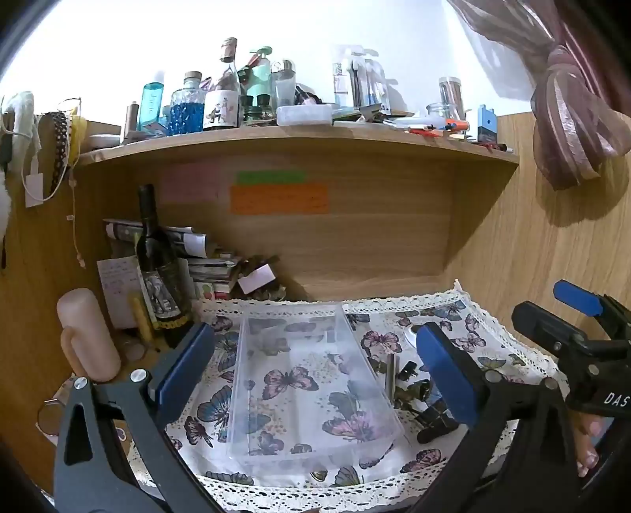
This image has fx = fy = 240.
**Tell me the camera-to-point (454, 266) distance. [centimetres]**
52.5 centimetres

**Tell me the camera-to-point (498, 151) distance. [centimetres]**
28.3 centimetres

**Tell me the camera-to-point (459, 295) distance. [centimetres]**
48.9 centimetres

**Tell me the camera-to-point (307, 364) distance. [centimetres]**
35.4 centimetres

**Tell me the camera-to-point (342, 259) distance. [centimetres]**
54.9 centimetres

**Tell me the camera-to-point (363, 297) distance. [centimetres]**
58.2 centimetres

